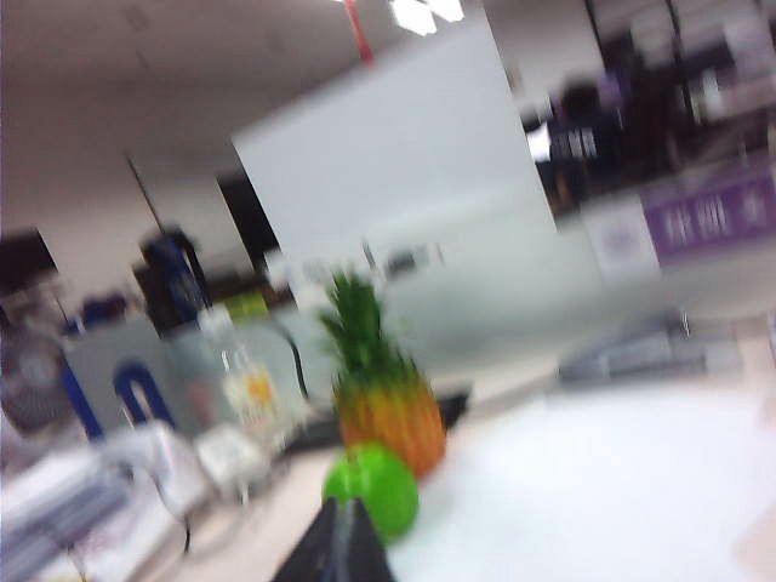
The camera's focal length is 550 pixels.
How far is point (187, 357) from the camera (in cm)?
89.8
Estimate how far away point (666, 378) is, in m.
0.526
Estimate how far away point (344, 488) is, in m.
0.440
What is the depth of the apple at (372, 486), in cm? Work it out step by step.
Physical size ≈ 8.0 cm
Endpoints: (336, 459), (415, 518)
Apparent size = √((415 − 336)² + (518 − 459)²) = 99 px
Depth = focal length × physical size ÷ apparent size = 550 × 8.0 ÷ 99 = 44.4 cm
